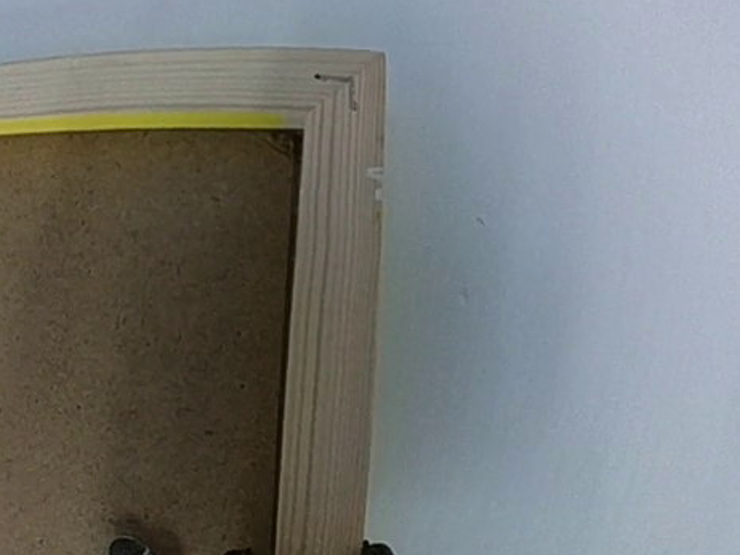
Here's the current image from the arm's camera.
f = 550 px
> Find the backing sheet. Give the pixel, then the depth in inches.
(47, 373), 3.7 inches
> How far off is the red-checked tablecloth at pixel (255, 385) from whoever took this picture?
Red-checked tablecloth not visible
